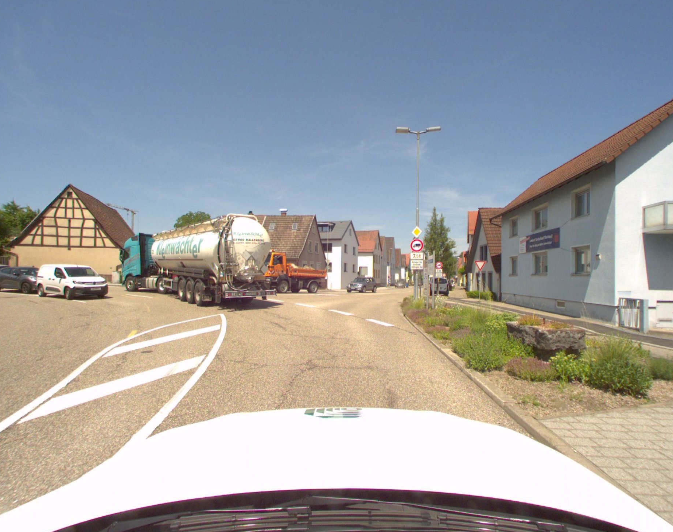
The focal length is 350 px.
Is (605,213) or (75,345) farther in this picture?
(605,213)

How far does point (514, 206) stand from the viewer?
73.0ft

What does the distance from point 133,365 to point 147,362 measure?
21 centimetres

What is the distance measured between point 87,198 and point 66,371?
36390mm

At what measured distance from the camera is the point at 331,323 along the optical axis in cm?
1050

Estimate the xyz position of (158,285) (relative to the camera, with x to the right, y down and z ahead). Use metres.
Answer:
(-11.23, 1.24, 21.89)

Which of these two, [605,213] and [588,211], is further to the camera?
[588,211]

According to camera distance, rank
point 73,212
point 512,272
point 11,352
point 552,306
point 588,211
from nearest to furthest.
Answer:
point 11,352, point 588,211, point 552,306, point 512,272, point 73,212

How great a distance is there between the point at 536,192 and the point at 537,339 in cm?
1789

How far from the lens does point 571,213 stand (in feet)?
56.3

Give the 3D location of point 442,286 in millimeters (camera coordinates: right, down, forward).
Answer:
(10701, 2099, 36143)

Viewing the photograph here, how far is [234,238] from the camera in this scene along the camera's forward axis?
13.6 m

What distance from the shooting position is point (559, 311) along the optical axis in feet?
59.8

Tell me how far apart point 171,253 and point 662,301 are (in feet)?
72.4

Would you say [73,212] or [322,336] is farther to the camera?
[73,212]

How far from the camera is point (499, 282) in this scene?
1072 inches

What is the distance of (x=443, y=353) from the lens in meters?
6.61

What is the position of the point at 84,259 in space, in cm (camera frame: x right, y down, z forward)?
(-2294, -56, 3146)

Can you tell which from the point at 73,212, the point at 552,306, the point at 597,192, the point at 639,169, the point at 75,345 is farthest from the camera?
the point at 73,212

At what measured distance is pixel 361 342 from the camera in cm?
778

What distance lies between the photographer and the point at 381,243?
257 ft

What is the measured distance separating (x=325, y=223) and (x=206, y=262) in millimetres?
36708

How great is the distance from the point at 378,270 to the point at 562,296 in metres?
54.1
